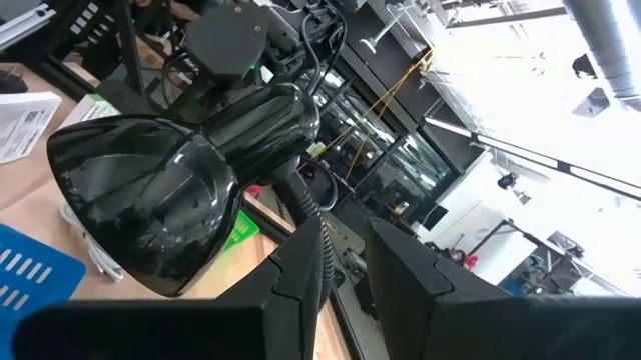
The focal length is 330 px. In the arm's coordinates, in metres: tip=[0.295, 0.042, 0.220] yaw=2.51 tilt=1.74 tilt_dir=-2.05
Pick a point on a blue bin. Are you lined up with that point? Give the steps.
Blue bin: pixel (41, 273)
Spot straight below the gripper: below the picture
Error right in the picture ≈ -0.121 m
Error up in the picture ≈ 0.123 m
Picture right, in the arm's axes = (cos(yaw), sin(yaw)) = (cos(2.51), sin(2.51)) = (-0.807, 0.590)
Picture up, in the arm's axes = (-sin(yaw), cos(yaw)) = (-0.590, -0.807)
Move = error right × picture right + error up × picture up = -0.121 × (-0.807, 0.590) + 0.123 × (-0.590, -0.807) = (0.025, -0.171) m
New position = tip + move = (0.295, 0.042) + (0.025, -0.171) = (0.320, -0.129) m
Distance to move = √(0.025² + (-0.171)²) = 0.173 m
Lined up (within 0.02 m)? 0.173 ≥ 0.02, so no
